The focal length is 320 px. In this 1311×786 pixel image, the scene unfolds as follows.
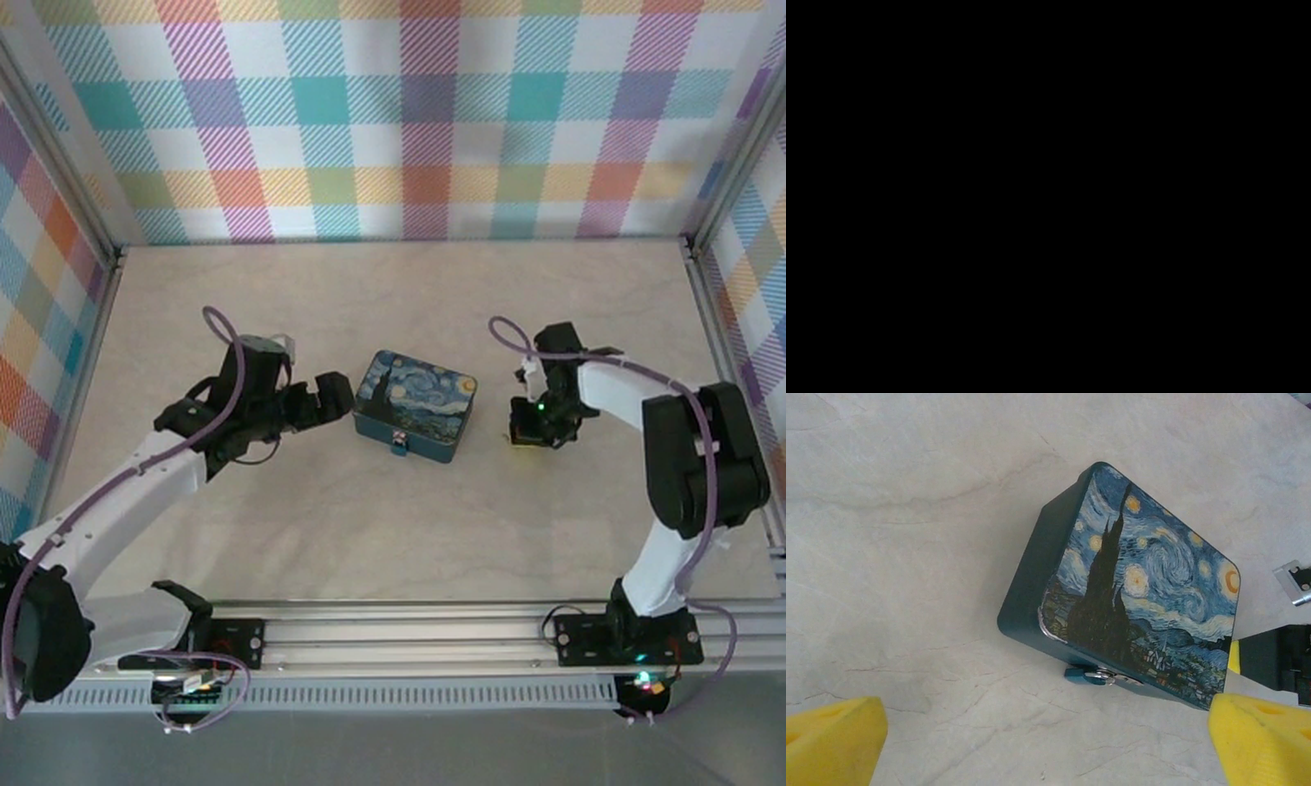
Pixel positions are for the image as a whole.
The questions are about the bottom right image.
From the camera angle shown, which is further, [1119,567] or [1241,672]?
[1241,672]

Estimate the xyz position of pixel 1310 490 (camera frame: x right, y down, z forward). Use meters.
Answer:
(0.468, -0.177, 0.559)

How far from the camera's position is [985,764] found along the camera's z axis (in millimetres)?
228

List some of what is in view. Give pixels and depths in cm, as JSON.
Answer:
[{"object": "dark-blue starry-night tin", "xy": [1138, 590], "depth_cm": 22.0}, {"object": "tiny blue padlock", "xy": [1097, 676], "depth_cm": 23.9}]

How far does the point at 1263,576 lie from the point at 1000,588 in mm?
392

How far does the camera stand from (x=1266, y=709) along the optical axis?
79mm

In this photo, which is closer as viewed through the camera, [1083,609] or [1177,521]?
[1083,609]

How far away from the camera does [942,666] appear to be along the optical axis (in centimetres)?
22.4

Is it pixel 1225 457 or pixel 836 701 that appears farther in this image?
pixel 1225 457

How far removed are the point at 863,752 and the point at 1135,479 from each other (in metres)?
0.340

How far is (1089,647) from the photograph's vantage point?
0.639 ft

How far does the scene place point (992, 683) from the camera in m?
0.239

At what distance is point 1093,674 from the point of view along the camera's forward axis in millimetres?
240

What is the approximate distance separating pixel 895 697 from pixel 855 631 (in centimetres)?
4.9

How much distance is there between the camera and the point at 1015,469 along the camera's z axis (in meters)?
0.274

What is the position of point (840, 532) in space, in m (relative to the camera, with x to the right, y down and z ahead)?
(-0.130, -0.037, 0.205)

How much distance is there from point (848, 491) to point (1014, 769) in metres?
0.228

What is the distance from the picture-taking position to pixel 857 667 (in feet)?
0.654
